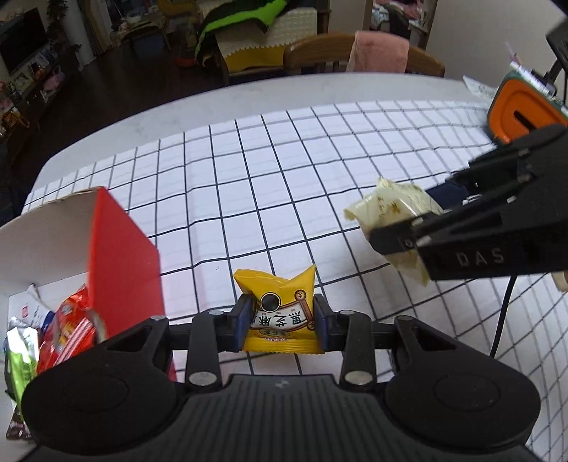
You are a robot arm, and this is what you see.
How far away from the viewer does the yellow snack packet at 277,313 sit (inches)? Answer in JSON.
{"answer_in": 5.7}

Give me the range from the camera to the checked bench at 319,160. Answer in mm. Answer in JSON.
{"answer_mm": 311}

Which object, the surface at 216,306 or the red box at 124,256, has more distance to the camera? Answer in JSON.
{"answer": "surface at 216,306"}

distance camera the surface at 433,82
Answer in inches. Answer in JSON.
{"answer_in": 17.4}

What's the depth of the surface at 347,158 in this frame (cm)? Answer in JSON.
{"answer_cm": 31.3}

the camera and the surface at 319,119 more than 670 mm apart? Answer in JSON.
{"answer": false}

